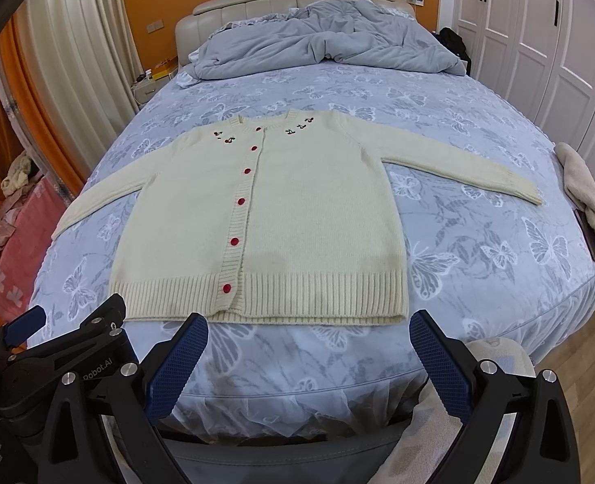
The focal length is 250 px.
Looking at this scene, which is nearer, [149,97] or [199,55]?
[199,55]

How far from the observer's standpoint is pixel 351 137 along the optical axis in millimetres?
505

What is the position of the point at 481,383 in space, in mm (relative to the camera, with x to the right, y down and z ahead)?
(59, 46, 56)

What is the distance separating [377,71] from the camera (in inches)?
33.15

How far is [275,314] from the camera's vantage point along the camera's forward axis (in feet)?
0.95

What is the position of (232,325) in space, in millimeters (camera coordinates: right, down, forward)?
(-82, 104, 298)

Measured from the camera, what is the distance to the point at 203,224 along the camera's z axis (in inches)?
15.41

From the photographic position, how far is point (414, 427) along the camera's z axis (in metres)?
0.17

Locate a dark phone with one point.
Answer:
(590,236)

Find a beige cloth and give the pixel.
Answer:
(588,199)

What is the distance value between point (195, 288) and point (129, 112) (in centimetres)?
195.0

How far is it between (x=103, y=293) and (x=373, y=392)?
44.7 centimetres

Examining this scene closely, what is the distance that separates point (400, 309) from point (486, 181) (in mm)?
365

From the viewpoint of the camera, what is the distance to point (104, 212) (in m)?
0.46

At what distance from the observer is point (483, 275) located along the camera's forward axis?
0.962 feet

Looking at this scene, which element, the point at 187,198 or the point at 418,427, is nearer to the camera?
the point at 418,427

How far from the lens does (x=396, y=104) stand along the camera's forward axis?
2.054ft

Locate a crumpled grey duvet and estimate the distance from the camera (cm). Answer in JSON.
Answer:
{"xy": [324, 40], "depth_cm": 84.9}

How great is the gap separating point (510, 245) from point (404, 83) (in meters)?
0.75

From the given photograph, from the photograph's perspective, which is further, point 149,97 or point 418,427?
point 149,97
